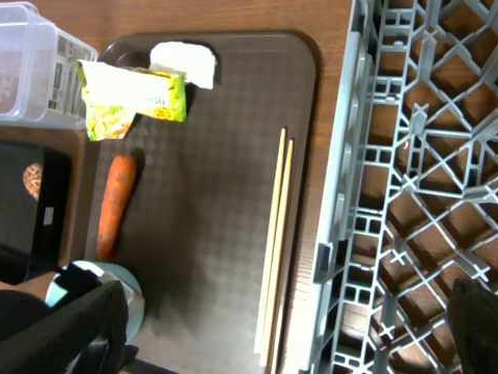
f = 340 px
Query: In 3D, how far are the fingertips from the carrot seen at (x=122, y=171)? [centimeters] Just the number.
Result: 37
